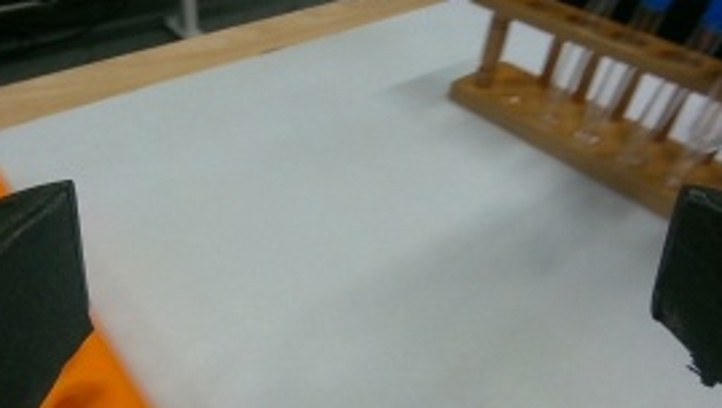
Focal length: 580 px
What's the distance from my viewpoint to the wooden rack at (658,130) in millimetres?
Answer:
roughly 390 millimeters
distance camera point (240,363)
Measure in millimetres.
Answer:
roughly 251 millimeters
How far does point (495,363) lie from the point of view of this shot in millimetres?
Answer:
roughly 268 millimeters
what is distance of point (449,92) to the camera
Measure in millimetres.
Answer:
roughly 446 millimeters
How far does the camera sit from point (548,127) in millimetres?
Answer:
roughly 405 millimeters
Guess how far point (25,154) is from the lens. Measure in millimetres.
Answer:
roughly 341 millimeters
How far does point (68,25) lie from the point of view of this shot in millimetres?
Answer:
roughly 1835 millimeters
